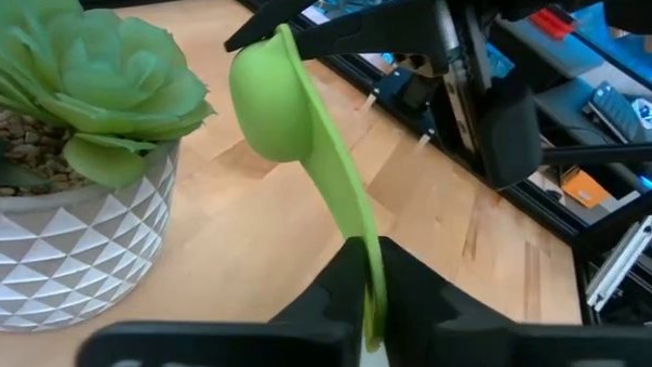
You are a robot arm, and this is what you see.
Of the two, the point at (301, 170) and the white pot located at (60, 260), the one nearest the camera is the white pot located at (60, 260).
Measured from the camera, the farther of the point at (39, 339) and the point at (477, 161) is the point at (39, 339).
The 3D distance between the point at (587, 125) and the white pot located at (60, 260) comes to one hundred six centimetres.
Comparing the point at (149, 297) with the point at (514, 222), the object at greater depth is the point at (514, 222).
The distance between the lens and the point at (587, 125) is eighty-five centimetres.
